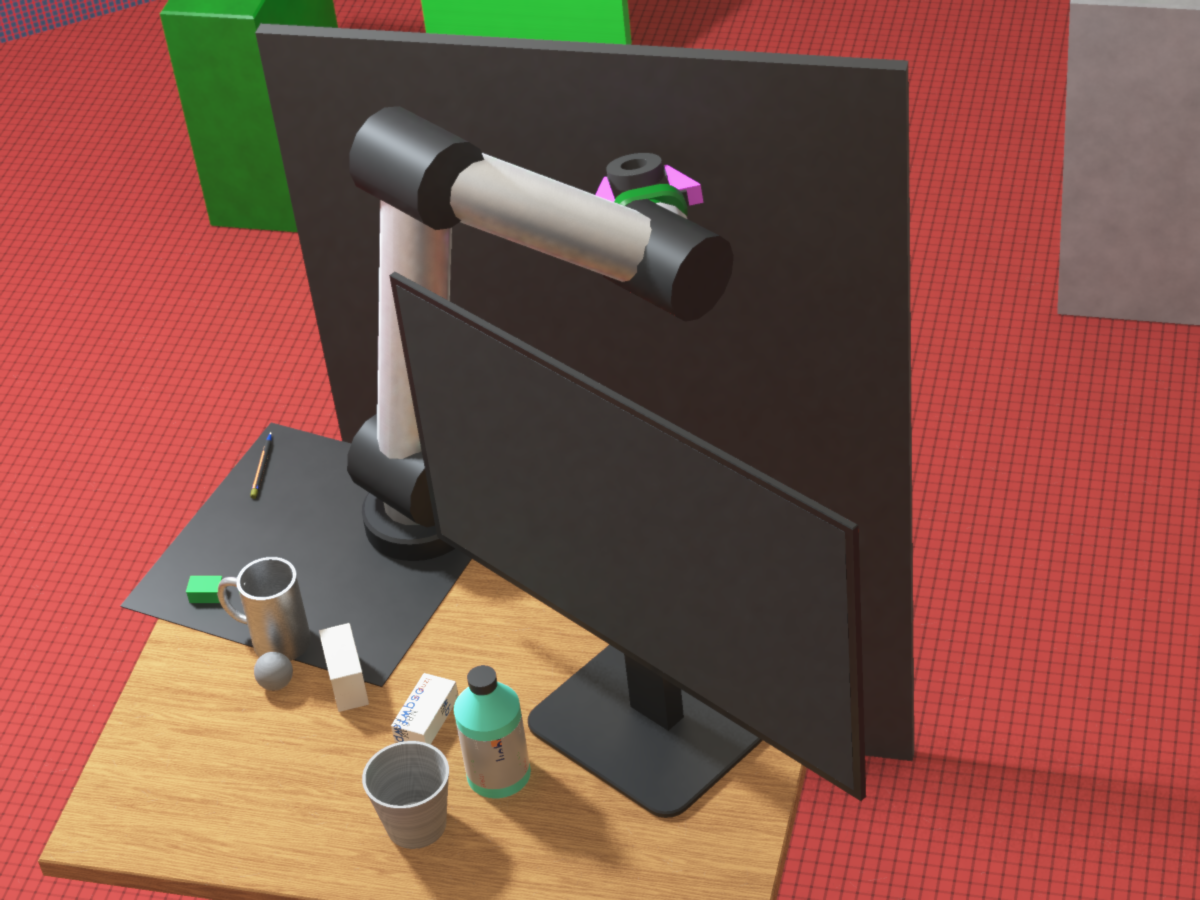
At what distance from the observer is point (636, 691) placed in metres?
2.69

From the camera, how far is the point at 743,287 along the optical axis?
3133 millimetres

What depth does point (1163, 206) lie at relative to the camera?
13.665ft

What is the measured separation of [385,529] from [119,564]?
4.321 feet

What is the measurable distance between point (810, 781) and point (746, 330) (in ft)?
2.60

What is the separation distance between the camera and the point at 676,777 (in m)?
2.64

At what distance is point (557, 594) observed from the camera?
267.1cm

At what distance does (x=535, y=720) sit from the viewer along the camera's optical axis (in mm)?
2714

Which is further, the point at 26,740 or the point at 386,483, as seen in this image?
the point at 26,740

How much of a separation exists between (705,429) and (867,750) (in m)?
0.64

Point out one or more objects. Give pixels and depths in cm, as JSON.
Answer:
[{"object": "monitor", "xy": [641, 565], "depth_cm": 251.2}, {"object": "box", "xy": [425, 710], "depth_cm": 271.6}]

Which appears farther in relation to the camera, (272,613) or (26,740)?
(26,740)

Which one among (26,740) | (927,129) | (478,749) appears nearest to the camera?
(478,749)

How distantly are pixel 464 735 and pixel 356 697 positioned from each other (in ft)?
0.65

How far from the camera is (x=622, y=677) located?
9.020ft

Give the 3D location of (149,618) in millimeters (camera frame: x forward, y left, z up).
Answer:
(4018, 717, -268)

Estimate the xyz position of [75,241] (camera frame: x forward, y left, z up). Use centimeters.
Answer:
(478.8, 99.4, 39.5)

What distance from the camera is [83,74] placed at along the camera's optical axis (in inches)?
205.44
